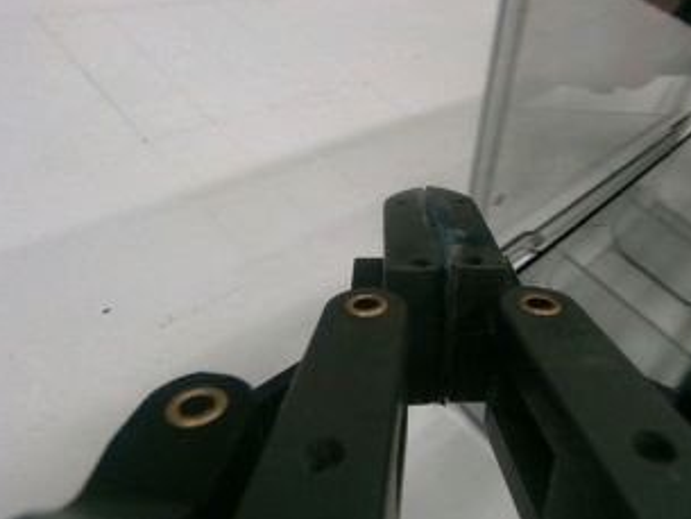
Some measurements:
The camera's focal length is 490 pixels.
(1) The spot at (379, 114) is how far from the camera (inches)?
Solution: 10.0 inches
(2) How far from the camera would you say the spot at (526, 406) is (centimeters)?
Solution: 7.1 centimeters
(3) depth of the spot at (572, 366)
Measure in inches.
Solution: 2.4 inches
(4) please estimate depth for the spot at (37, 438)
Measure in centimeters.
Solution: 13.1 centimeters
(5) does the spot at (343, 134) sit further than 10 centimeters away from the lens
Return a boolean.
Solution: true
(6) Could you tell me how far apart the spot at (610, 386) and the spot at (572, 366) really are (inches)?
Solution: 0.2 inches
